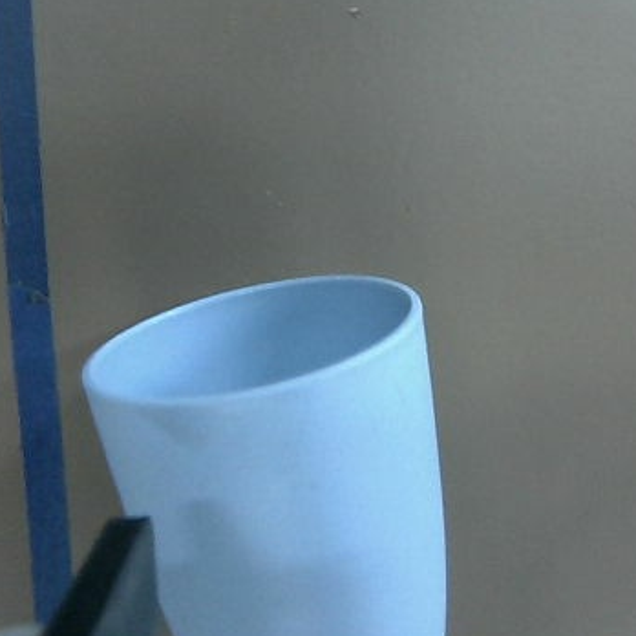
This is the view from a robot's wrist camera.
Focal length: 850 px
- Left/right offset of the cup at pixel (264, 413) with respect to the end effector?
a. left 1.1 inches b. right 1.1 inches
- a. left 1.1 inches
